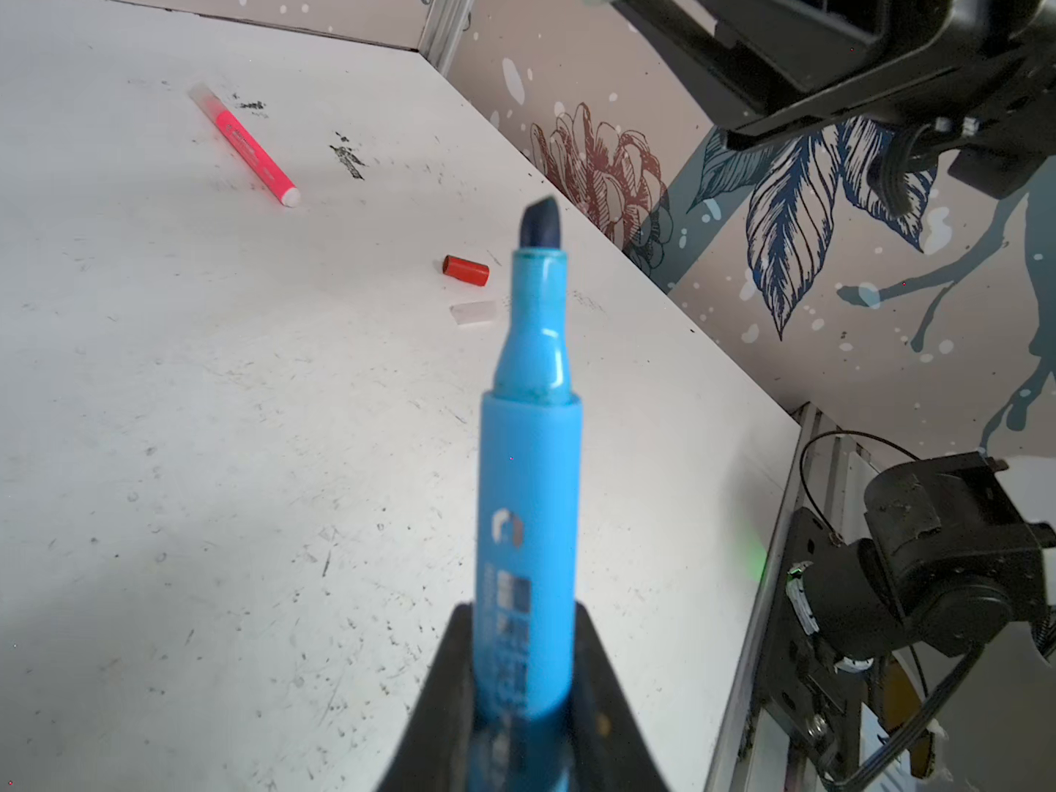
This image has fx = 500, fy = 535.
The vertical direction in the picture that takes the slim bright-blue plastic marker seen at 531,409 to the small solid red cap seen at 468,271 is up.
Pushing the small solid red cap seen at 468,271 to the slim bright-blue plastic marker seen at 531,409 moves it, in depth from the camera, closer
